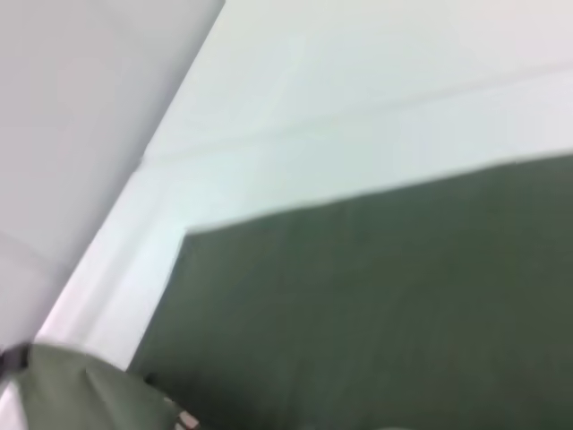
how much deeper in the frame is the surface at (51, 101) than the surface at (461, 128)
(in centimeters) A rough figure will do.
46
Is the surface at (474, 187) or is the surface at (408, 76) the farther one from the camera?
surface at (408, 76)
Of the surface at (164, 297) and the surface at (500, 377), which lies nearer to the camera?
surface at (500, 377)
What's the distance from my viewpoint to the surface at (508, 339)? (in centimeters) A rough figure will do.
31
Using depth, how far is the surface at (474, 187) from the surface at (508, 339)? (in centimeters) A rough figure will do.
12
